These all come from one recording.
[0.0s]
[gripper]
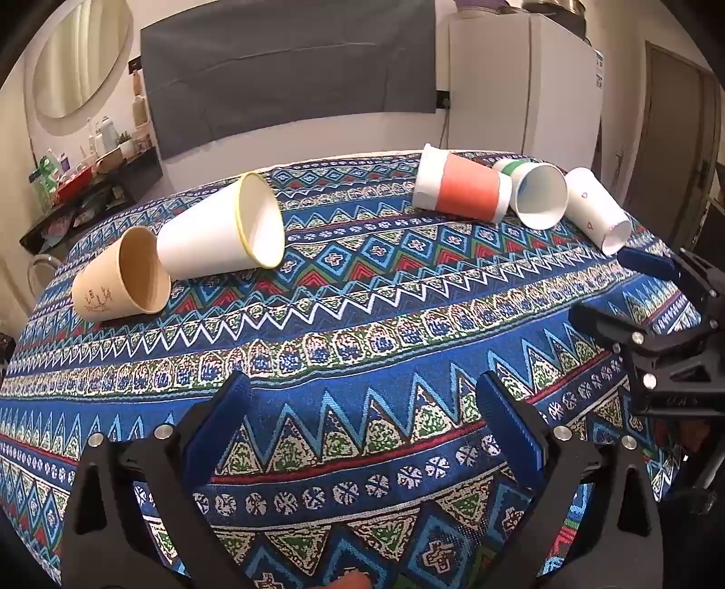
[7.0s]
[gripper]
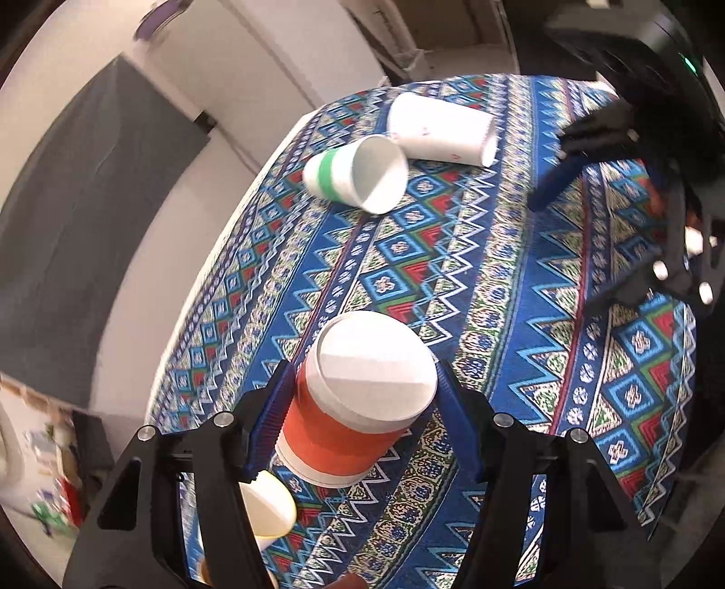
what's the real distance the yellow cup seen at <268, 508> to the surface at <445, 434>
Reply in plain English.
I get 14.5 centimeters.
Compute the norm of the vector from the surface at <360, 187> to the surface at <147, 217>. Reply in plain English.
It comes to 89.6 centimeters.
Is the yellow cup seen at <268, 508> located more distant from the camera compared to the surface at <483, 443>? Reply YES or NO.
YES.
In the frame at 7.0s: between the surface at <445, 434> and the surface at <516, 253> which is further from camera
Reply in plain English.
Looks like the surface at <516, 253>.
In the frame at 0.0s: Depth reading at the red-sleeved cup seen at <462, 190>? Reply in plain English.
I'd say 23.3 centimeters.
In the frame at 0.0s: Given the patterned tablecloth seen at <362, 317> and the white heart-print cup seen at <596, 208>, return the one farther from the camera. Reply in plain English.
The white heart-print cup, I'd say.
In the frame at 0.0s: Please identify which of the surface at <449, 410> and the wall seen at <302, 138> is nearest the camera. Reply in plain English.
The surface at <449, 410> is in front.
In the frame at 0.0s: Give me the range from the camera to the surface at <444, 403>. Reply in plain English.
13.0 centimeters, roughly.
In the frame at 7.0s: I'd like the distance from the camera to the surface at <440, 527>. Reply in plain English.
That's 13.0 centimeters.
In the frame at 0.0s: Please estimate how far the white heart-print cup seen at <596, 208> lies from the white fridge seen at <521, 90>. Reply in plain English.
Straight line: 75.4 centimeters.
